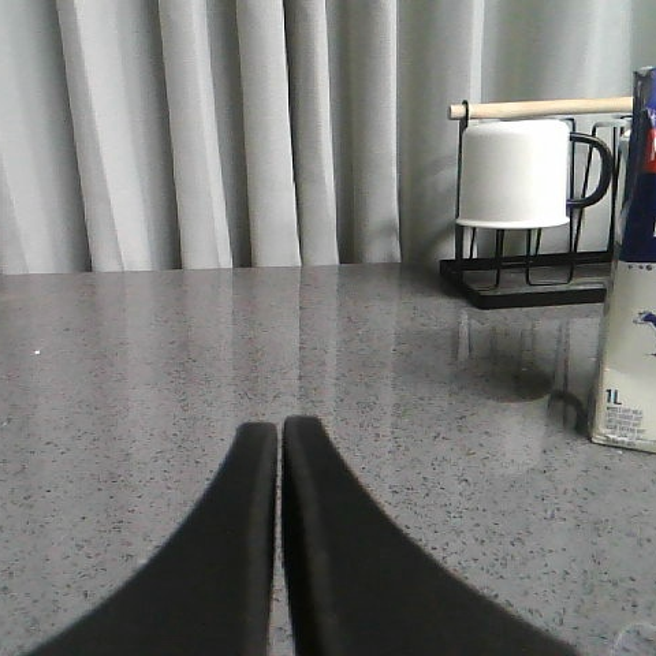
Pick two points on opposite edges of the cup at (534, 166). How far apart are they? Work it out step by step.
Real span ≈ 8.7 cm
Edge pixels: (534, 120), (534, 227)
Apparent span = 227 − 120 = 107 px
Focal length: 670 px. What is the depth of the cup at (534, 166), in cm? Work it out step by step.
Depth = focal length × real span / apparent span = 670 × 8.7 / 107 = 54.5 cm
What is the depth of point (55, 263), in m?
0.810
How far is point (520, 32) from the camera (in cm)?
73.7
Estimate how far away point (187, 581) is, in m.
0.069
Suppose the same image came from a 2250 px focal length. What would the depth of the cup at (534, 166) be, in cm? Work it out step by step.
Depth = focal length × real span / apparent span = 2250 × 8.7 / 107 = 182.9 cm
